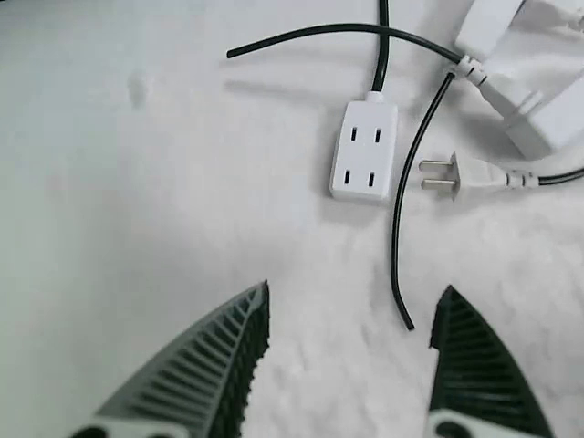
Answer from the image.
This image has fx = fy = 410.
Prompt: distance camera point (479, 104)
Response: I'd estimate 8.2 in.

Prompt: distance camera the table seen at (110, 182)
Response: I'd estimate 10.2 in.

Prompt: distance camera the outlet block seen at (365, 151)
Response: I'd estimate 7.9 in.

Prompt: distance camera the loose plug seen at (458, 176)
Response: I'd estimate 7.7 in.

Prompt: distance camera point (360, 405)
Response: I'd estimate 8.1 in.

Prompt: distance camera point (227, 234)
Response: I'd estimate 9.2 in.

